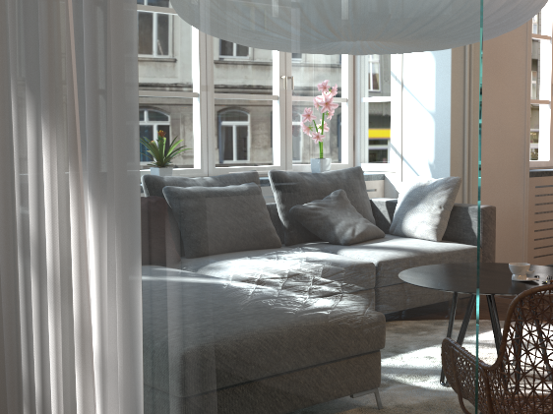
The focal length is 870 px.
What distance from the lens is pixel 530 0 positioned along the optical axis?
306cm

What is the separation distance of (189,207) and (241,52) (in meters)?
0.47

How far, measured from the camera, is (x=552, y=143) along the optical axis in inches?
285

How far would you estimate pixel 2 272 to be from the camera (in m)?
1.04

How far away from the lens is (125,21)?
2.37 m

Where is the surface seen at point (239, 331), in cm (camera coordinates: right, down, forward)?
(-9, 32, 223)

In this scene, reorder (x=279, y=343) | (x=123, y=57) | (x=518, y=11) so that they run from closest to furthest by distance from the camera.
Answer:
(x=279, y=343) → (x=123, y=57) → (x=518, y=11)

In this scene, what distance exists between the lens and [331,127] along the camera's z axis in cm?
193

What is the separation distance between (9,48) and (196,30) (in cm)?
131

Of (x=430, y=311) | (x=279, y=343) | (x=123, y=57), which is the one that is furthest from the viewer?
(x=123, y=57)

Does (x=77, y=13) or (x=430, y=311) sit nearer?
(x=430, y=311)

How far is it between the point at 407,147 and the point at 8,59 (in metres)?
0.93

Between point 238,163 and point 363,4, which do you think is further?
point 238,163

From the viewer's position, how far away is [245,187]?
218 cm

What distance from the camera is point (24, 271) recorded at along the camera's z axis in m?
1.05

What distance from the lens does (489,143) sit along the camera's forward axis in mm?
6309

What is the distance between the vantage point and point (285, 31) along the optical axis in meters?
2.02

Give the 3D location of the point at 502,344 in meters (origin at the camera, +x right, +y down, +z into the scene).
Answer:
(0.62, 0.38, 2.35)

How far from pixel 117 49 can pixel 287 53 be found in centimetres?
58

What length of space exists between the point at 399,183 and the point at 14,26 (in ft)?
3.11

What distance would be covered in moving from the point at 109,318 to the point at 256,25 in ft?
2.94

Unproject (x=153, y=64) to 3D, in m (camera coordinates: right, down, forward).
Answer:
(-0.35, -0.40, 2.47)

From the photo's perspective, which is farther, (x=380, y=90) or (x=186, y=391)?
(x=186, y=391)
